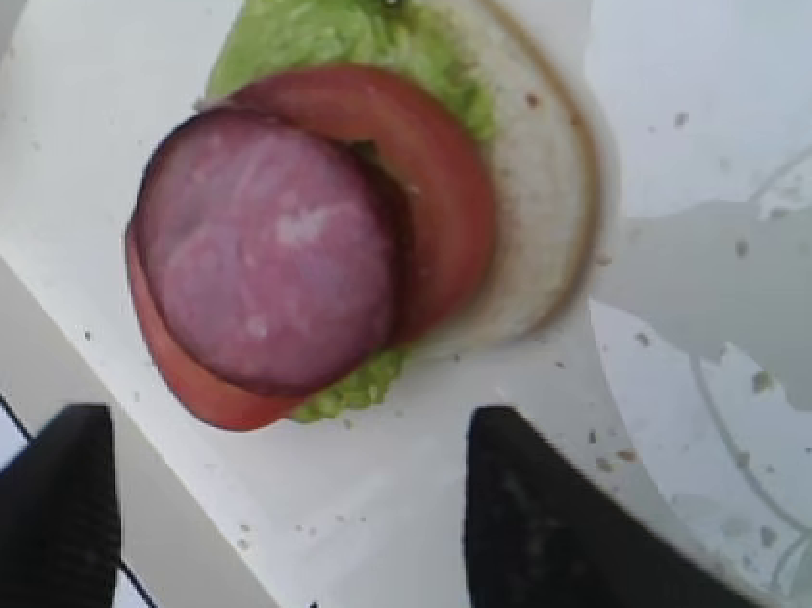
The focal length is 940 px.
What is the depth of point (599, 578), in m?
0.079
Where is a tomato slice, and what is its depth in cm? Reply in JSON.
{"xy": [351, 104], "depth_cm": 17.4}
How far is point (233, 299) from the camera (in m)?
0.180
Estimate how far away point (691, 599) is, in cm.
7.6
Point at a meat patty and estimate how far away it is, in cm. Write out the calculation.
Position in the image: (264, 228)
Endpoints: (219, 376), (315, 136)
Apparent size = sqrt((315 - 219)^2 + (376 - 136)^2) = 258 px
Physical size: about 5.1 cm
Distance from the camera = focal length * physical size / apparent size = 940 * 5.1 / 258 = 18.6 cm
